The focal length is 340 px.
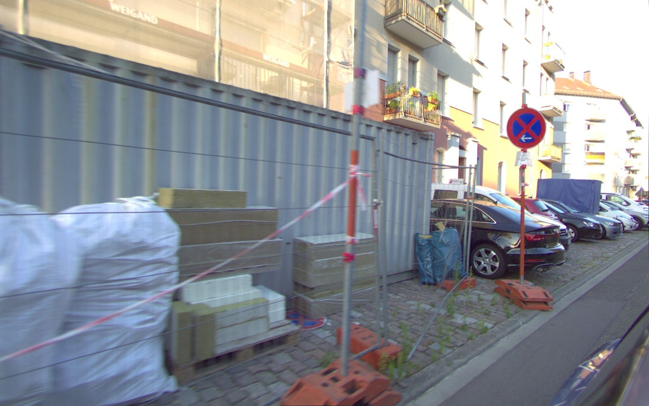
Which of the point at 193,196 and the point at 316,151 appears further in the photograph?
the point at 316,151

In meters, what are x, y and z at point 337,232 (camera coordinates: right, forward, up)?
(0.24, 4.69, -0.45)

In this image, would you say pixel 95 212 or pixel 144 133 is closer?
pixel 95 212

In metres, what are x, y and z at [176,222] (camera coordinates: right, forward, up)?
(-1.13, 2.63, -0.17)

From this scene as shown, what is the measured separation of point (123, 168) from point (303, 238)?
6.81 ft

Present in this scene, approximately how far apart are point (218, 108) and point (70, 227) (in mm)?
1851

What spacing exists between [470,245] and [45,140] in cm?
649

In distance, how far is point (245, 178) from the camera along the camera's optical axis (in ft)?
12.4

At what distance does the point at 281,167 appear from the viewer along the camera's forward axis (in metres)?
4.12

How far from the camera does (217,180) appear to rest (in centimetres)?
358

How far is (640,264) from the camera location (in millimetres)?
8033

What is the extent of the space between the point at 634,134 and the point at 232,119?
74117mm

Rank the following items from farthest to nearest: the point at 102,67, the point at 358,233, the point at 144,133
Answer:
the point at 358,233
the point at 144,133
the point at 102,67

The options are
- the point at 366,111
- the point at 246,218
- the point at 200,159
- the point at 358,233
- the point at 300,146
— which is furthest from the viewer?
the point at 358,233

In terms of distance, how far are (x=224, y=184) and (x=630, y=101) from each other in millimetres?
69102

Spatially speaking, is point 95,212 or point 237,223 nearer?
point 95,212

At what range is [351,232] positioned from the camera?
15.9 ft

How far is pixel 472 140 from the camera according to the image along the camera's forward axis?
1755cm

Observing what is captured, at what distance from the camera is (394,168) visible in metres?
5.55

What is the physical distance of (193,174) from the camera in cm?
339

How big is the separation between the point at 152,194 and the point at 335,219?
2396mm

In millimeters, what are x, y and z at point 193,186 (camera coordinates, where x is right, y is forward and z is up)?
(-1285, 3398, 121)

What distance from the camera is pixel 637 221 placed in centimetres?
1570
